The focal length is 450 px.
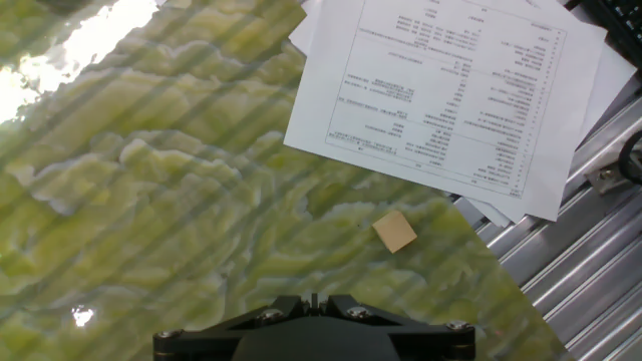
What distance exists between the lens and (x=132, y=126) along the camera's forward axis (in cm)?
46.2

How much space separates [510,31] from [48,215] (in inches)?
20.06

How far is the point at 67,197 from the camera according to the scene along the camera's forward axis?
459mm

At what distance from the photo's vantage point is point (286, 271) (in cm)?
46.9

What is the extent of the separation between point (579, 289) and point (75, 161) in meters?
0.539

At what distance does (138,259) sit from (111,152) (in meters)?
0.111

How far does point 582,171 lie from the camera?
48.2 cm

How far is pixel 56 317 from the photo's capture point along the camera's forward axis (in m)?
0.460

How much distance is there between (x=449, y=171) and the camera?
0.475 meters

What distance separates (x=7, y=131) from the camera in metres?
0.457

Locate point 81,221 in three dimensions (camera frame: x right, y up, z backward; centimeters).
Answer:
(-24.5, -4.5, -46.0)

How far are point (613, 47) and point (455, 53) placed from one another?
16.9 centimetres

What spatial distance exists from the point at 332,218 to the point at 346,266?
0.052 m

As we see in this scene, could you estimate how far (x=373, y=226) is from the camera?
46.8cm

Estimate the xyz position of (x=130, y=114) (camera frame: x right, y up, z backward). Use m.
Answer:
(-0.196, 0.062, -0.462)

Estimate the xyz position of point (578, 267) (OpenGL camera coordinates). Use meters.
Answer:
(0.269, -0.096, -0.482)

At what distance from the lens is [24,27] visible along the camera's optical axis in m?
0.457

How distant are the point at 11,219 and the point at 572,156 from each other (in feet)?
1.904
